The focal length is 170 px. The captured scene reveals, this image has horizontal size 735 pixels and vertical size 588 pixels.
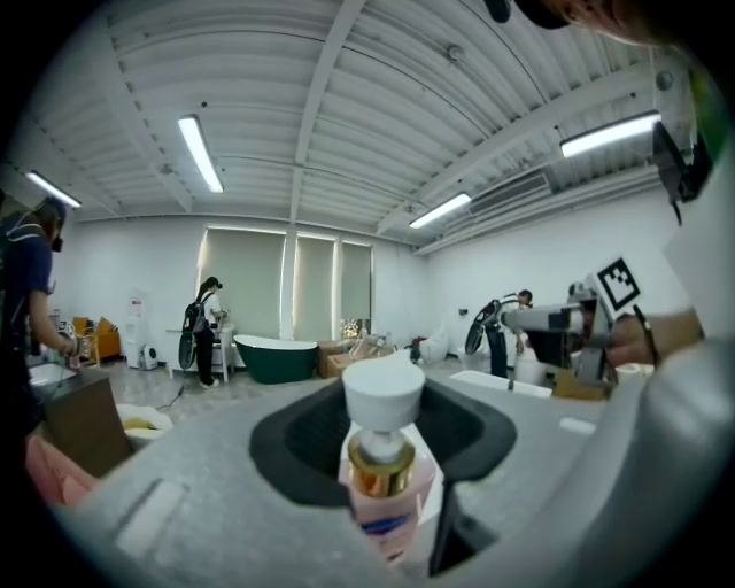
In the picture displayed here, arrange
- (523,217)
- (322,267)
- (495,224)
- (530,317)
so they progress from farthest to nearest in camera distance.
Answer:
(322,267), (495,224), (523,217), (530,317)

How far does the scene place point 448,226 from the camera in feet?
12.158

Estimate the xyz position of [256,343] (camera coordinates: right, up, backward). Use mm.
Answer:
(-1790, -824, -2263)

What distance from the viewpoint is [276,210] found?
2921mm

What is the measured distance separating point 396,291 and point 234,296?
136.76 inches

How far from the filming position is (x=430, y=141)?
1667 mm

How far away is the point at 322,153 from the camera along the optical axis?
6.024ft

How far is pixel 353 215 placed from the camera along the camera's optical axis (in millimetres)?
3455

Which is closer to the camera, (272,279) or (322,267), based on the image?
(272,279)

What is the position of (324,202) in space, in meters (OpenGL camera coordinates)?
(-0.938, 1.611, -2.946)

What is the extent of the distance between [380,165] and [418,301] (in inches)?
131.02

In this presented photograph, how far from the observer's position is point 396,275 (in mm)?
4298

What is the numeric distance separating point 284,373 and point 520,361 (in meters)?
3.524

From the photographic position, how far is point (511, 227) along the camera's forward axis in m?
2.709

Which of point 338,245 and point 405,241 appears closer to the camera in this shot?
point 338,245

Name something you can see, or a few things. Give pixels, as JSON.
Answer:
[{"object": "bottle", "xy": [381, 482]}]

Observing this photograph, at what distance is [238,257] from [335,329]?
2.379 metres

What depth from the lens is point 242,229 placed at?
9.107 feet
